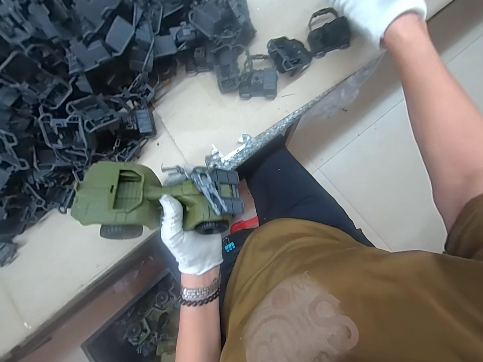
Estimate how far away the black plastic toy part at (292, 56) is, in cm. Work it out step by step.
Edge pixels: (270, 39), (296, 73)
True span ~ 7.7 cm
Span in the image = sqrt((296 - 270)**2 + (73 - 39)**2) = 43 px
Focal length ~ 200 px
Depth = focal length * true span / span in the image = 200 * 7.7 / 43 = 35.8 cm
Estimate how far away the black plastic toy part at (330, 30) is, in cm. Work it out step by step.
Edge pixels: (323, 8), (322, 56)
True span ~ 8.6 cm
Span in the image = sqrt((323 - 322)**2 + (56 - 8)**2) = 48 px
Depth = focal length * true span / span in the image = 200 * 8.6 / 48 = 35.8 cm
